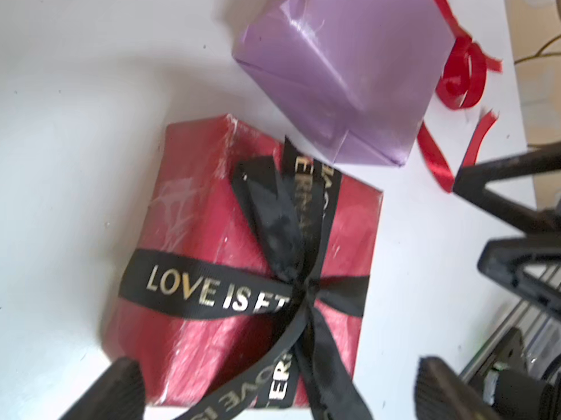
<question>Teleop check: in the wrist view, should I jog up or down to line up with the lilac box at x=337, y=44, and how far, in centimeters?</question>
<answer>Roughly 4.0cm up.</answer>
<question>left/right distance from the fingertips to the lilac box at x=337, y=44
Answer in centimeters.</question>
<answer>Estimate: 3.6cm to the right.</answer>
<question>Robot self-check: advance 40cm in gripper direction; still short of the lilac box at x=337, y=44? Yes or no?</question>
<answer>no</answer>
